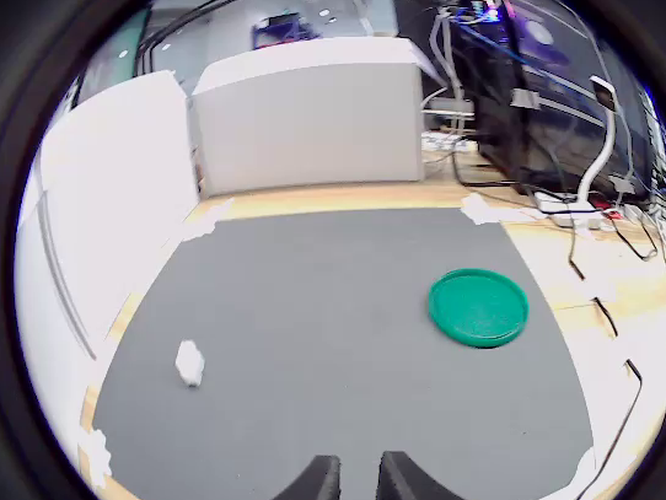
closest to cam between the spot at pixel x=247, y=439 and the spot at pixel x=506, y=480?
I'd say the spot at pixel x=506, y=480.
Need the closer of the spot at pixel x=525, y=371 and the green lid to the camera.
The spot at pixel x=525, y=371 is nearer.
